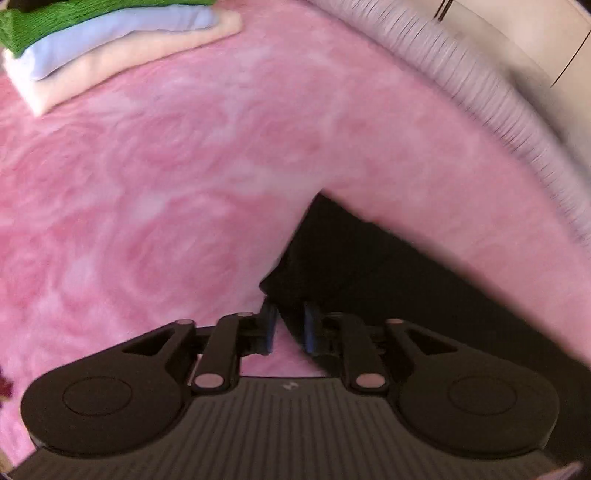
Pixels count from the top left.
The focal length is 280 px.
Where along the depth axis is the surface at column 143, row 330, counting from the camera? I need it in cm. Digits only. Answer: 13.4
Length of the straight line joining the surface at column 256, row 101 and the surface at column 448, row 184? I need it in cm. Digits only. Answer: 26.5
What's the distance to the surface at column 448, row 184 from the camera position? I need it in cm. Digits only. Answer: 32.4
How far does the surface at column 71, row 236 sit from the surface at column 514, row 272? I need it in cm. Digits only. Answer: 48.3
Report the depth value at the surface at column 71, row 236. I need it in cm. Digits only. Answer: 14.2
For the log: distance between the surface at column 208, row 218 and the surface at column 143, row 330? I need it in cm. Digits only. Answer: 8.8
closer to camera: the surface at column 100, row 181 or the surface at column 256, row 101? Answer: surface at column 100, row 181
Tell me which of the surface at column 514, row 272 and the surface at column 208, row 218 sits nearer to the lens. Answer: surface at column 208, row 218
